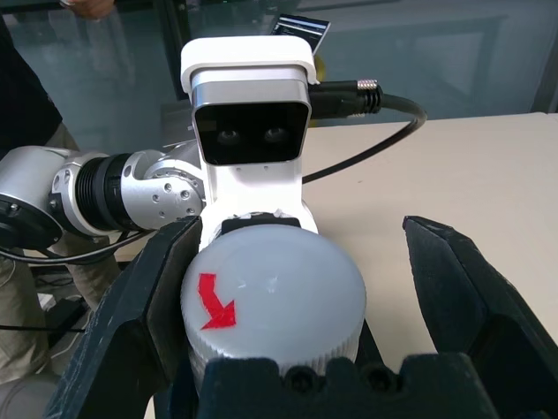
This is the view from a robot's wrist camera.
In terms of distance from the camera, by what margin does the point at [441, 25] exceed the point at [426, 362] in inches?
35.4 inches

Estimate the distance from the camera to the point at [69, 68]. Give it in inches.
40.6 inches

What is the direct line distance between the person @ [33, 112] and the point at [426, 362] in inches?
30.1 inches

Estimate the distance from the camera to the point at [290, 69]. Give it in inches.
5.9 inches

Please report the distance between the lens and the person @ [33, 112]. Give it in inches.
24.6 inches

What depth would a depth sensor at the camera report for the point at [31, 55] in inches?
39.4 inches

